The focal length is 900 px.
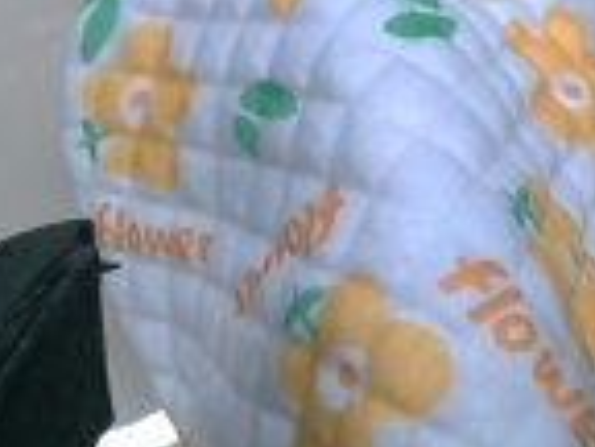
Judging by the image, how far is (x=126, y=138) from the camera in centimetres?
16.7

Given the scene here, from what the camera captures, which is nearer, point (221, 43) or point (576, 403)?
point (576, 403)

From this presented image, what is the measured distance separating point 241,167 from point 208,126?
0.011 metres

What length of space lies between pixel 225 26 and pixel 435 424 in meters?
0.079

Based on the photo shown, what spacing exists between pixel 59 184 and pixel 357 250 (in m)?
0.122

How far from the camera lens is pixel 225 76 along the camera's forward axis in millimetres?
150

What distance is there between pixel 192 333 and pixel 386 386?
6.0 centimetres

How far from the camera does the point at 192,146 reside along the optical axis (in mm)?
156

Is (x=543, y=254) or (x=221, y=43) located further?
(x=221, y=43)

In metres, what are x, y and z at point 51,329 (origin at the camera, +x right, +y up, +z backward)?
(-0.023, -0.010, -0.083)

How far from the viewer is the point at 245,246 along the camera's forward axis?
14.4 cm

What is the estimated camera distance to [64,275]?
8.8cm

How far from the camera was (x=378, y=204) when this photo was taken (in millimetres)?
118

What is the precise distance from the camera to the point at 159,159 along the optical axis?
16.2cm

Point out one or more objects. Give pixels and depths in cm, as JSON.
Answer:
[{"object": "white quilted pouch", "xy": [378, 287], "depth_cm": 11.3}]

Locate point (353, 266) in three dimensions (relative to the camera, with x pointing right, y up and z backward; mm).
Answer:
(7, -6, -117)

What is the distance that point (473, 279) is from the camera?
0.360 ft

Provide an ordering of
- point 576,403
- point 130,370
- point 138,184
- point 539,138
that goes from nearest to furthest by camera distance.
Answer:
1. point 576,403
2. point 539,138
3. point 138,184
4. point 130,370
